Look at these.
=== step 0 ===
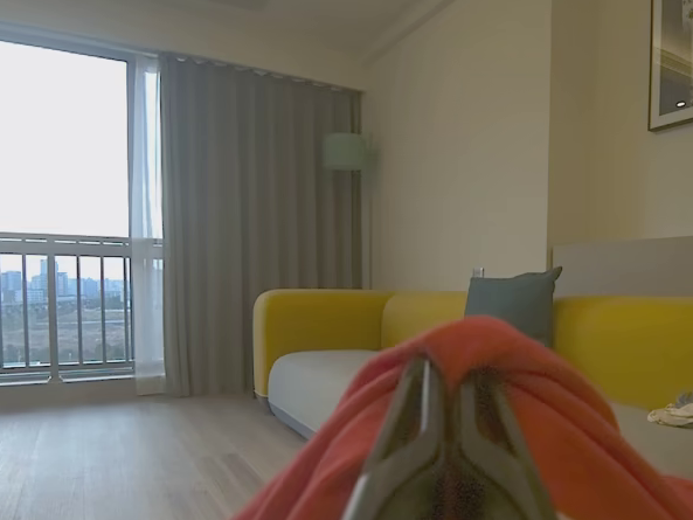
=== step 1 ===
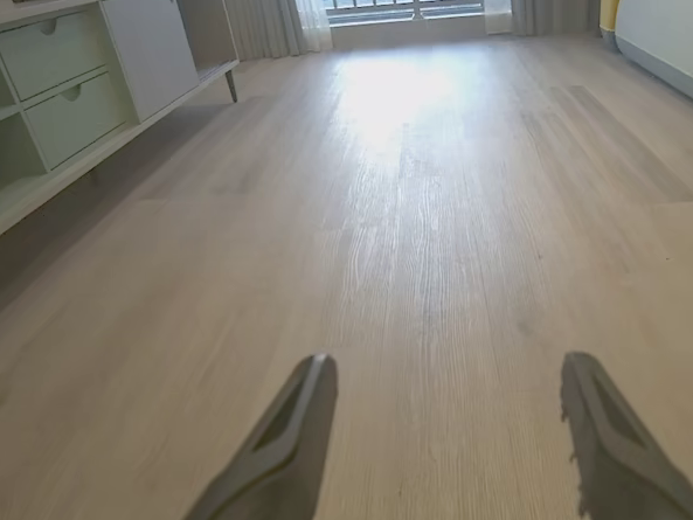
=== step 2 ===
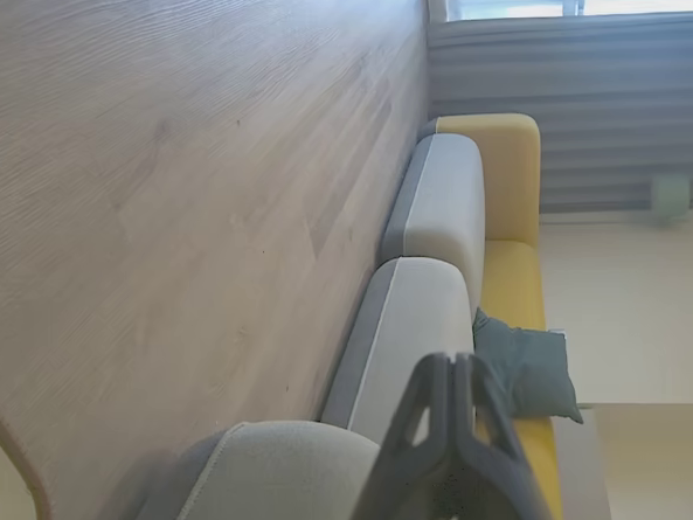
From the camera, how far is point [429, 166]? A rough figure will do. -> 2.5 meters, roughly.
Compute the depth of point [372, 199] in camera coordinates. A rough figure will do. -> Somewhere near 2.1 meters.
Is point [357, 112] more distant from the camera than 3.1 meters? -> no
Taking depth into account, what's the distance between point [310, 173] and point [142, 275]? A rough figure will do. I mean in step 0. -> They're about 1.2 meters apart.
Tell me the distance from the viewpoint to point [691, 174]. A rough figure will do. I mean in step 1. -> 1.3 meters, roughly.
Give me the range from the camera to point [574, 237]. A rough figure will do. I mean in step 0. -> I'd estimate 2.4 meters.
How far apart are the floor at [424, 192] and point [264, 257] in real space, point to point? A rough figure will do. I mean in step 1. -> Best guess: 0.4 meters.
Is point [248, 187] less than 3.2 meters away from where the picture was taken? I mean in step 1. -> yes
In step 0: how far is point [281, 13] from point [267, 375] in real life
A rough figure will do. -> roughly 2.1 meters
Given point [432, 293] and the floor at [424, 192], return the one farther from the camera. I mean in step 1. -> That's the floor at [424, 192].
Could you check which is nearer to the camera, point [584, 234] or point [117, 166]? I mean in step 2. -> That would be point [117, 166].
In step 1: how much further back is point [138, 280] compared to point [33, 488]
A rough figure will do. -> I'd say 0.5 meters.
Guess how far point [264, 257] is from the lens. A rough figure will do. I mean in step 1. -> I'd say 1.3 meters.
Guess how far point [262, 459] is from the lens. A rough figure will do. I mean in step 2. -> 0.7 meters.
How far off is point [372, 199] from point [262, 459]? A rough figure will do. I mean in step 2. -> It's about 1.4 meters.
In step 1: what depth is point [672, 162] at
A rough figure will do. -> 1.4 meters or so.
